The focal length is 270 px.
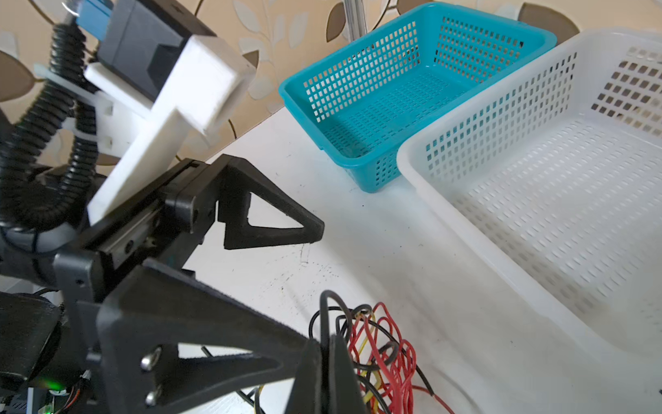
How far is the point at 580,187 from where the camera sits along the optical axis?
352 millimetres

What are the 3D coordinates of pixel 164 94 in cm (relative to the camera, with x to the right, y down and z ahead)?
(-6.2, -3.9, 9.8)

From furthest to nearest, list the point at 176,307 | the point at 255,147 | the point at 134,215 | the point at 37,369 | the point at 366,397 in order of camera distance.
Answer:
1. the point at 255,147
2. the point at 37,369
3. the point at 366,397
4. the point at 134,215
5. the point at 176,307

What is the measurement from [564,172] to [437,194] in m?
0.226

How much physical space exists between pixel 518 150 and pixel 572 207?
99mm

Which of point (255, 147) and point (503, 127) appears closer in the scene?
point (503, 127)

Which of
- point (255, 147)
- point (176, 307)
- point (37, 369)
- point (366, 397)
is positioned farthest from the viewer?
point (255, 147)

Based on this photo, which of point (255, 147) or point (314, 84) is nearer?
point (314, 84)

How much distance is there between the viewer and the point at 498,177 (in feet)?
1.264

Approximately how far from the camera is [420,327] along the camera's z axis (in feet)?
1.020

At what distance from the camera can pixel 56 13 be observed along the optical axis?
0.389 metres

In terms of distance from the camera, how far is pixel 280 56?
63.5 cm

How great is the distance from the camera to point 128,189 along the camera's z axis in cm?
12.3

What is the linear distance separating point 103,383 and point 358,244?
0.311 meters

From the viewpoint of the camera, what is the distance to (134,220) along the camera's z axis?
0.402 ft

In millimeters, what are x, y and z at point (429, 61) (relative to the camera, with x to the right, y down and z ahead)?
(202, -282, 559)

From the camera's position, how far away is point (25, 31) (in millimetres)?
381

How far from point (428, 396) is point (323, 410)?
0.252 meters

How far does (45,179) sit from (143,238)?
6.4 cm

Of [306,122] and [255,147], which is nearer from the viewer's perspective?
[306,122]

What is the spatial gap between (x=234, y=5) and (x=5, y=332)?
568 millimetres

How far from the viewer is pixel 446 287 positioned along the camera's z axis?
32.8 cm

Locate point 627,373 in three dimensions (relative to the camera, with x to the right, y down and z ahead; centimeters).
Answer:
(18.0, 9.5, 17.5)
